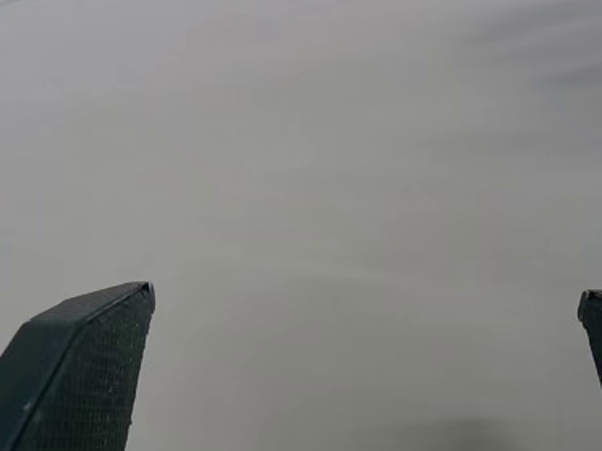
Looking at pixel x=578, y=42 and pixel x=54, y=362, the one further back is pixel x=578, y=42.
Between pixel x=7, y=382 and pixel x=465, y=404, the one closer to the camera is pixel x=7, y=382.
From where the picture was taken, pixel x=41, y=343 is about 3 inches away.
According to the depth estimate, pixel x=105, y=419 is 3 inches from the camera.
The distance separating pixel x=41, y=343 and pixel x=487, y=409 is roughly 3 inches.
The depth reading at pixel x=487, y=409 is 4 inches.
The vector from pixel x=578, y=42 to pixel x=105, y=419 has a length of 8 inches.
